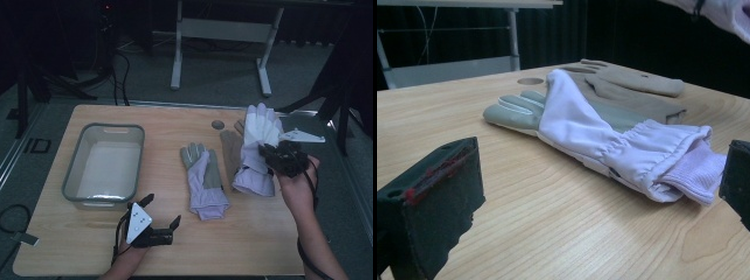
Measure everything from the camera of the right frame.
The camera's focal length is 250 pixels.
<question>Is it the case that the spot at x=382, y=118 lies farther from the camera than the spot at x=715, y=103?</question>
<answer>No</answer>
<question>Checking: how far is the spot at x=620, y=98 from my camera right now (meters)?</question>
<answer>0.373</answer>
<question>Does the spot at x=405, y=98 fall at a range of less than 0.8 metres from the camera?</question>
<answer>Yes</answer>
